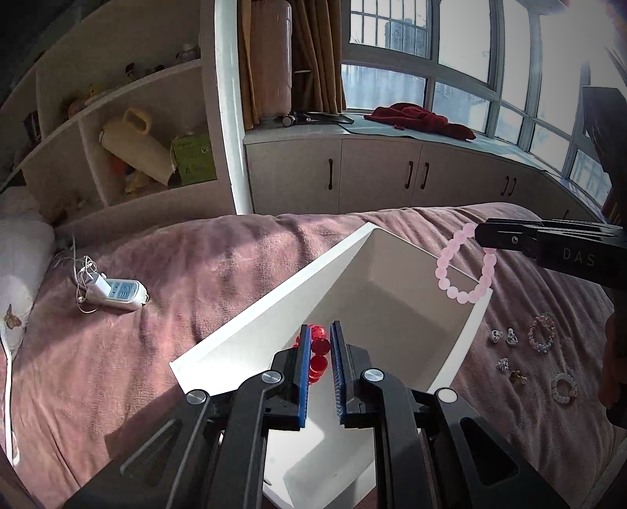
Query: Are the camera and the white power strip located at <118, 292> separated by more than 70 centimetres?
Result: No
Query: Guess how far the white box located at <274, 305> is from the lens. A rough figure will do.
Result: 23 centimetres
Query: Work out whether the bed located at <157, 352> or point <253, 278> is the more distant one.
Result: Point <253, 278>
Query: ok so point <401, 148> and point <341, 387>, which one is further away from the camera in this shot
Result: Point <401, 148>
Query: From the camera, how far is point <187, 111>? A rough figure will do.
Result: 40 centimetres
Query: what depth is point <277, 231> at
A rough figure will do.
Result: 45 centimetres
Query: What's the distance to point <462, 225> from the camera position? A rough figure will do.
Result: 46 centimetres
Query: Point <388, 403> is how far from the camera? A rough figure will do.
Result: 6 centimetres
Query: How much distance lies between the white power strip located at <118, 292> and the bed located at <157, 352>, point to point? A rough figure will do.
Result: 17 centimetres
